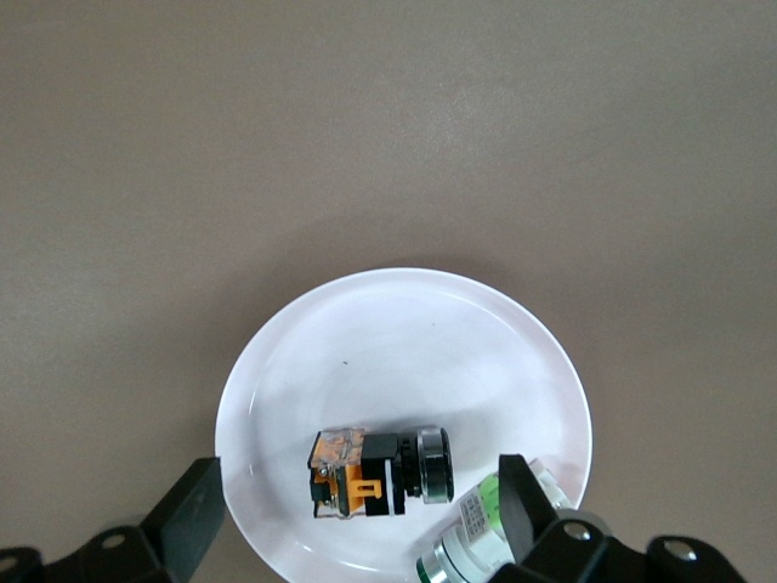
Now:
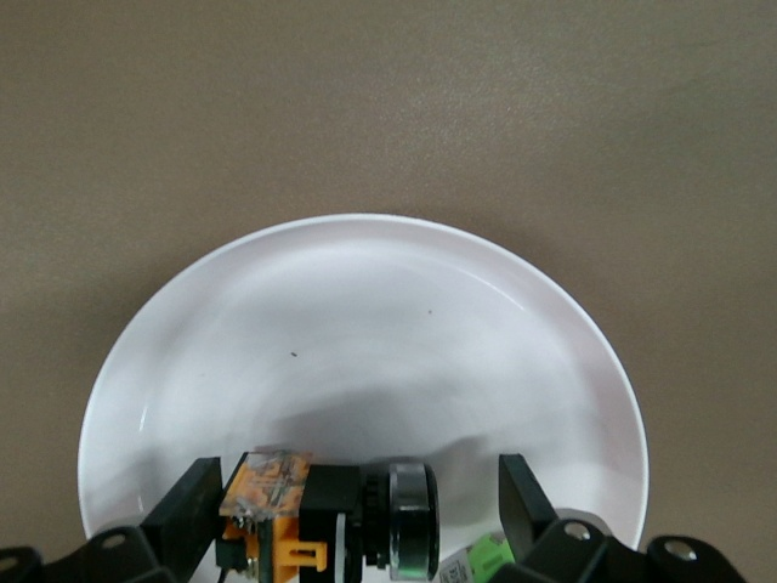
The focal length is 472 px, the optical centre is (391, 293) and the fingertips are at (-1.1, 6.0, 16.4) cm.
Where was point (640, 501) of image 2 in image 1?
[586, 435]
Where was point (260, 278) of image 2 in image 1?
[318, 315]
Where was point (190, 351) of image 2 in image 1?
[275, 368]
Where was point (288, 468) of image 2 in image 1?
[349, 438]
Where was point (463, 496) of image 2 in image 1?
[469, 448]
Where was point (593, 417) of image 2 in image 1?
[552, 384]
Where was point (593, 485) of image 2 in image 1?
[556, 429]
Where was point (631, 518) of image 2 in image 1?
[584, 449]
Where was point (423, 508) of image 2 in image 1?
[440, 455]
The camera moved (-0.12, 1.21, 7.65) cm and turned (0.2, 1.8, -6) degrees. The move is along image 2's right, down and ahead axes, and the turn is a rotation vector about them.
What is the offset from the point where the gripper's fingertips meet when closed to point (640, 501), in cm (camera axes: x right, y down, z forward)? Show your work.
Same point in image 1: (586, 435)
Lens distortion: small
Without the rotation = (586, 435) rotated by (-0.2, -1.8, 6) degrees = (553, 454)
Parallax in x = 553 − 640 = -87 px
Pixels from centre = 553 − 391 = 162 px
Depth = (focal length × move right − pixels from centre × move ahead) ÷ parallax = (472 × (-0.12) − 162 × 7.65) ÷ (-87) = (-56.64 − 1239.3) ÷ (-87) = -1295.94 ÷ (-87) = 14.9 cm
Right of the camera = (x − centre x) × depth ÷ focal length = (640 − 391) × 14.9 ÷ 472 = 7.9 cm
Down from the camera = (y − centre y) × depth ÷ focal length = (501 − 293) × 14.9 ÷ 472 = 6.6 cm
Offset = (right, down, depth) − fingertips = (7.9, 6.6, 14.9) − (-1.1, 6.0, 16.4) = (9.0, 0.6, -1.5) cm
Between the fingers? no
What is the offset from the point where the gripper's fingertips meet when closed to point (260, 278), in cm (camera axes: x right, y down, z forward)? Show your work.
Same point in image 1: (318, 315)
Lens distortion: small
Without the rotation = (318, 315) rotated by (-0.2, -1.8, 6) degrees = (301, 308)
Parallax in x = 301 − 260 = 41 px
Pixels from centre = 301 − 391 = -90 px
Depth = (focal length × move right − pixels from centre × move ahead) ÷ parallax = (472 × (-0.12) − (-90) × 7.65) ÷ 41 = (-56.64 − (-688.5)) ÷ 41 = 631.86 ÷ 41 = 15.4 cm
Right of the camera = (x − centre x) × depth ÷ focal length = (260 − 391) × 15.4 ÷ 472 = -4.3 cm
Down from the camera = (y − centre y) × depth ÷ focal length = (278 − 293) × 15.4 ÷ 472 = -0.5 cm
Offset = (right, down, depth) − fingertips = (-4.3, -0.5, 15.4) − (-1.1, 6.0, 16.4) = (-3.2, -6.5, -1.0) cm
Between the fingers? no
